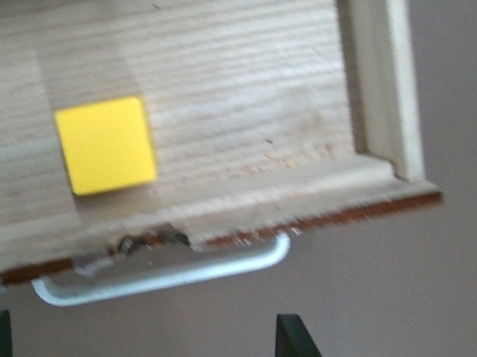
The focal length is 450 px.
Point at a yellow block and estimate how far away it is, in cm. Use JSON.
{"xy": [106, 138], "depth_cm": 25.5}
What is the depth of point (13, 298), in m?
0.440
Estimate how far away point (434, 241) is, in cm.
43.6
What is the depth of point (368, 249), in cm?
43.6
